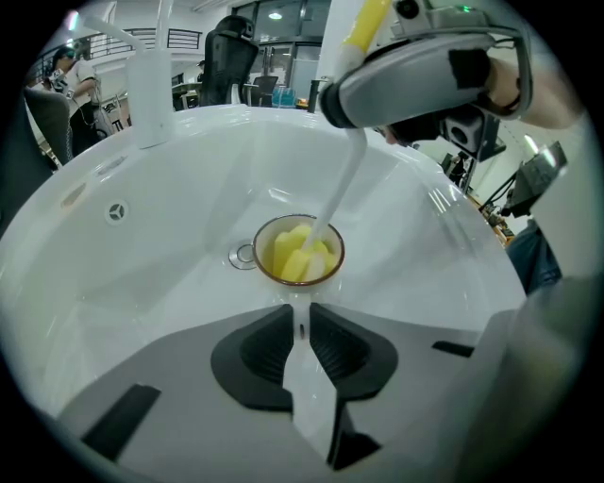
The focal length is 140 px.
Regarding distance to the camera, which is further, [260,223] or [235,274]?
[260,223]

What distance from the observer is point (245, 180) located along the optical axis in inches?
10.40

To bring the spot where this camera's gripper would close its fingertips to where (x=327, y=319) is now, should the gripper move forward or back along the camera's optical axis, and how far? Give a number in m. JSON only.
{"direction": "back", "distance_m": 0.029}

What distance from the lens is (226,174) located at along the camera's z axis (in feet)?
0.71

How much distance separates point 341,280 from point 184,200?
0.26 meters

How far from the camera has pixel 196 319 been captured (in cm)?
15.6

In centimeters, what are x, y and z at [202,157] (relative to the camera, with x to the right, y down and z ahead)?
(-13.7, -11.2, 16.3)

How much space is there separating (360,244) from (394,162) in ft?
0.52

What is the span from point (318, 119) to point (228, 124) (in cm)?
17.1

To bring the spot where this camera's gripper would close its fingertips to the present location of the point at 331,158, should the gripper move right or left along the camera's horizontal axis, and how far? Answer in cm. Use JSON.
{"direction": "right", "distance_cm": 5.2}

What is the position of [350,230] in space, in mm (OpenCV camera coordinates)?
(101, -10, 268)

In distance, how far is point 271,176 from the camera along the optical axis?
0.945ft

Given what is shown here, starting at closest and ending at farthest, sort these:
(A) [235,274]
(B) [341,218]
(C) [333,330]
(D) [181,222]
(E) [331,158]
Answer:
(C) [333,330] < (D) [181,222] < (A) [235,274] < (E) [331,158] < (B) [341,218]

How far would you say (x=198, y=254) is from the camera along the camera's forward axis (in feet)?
0.65

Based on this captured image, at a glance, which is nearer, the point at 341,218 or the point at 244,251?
the point at 244,251

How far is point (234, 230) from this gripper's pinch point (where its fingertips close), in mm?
196

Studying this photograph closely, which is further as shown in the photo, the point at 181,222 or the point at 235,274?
the point at 235,274

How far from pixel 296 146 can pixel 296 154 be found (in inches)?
0.56

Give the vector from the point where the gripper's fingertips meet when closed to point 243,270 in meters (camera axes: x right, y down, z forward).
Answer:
(-0.095, 0.001, 0.100)

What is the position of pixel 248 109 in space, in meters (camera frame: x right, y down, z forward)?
(-0.115, -0.290, 0.252)

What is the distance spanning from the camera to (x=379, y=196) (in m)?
0.23

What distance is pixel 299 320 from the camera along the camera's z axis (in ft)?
0.32

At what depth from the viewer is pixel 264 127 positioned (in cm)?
23.5

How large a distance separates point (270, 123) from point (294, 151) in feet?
0.25

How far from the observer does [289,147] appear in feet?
0.81

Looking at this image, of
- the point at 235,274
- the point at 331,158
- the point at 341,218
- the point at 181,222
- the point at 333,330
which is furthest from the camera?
the point at 341,218
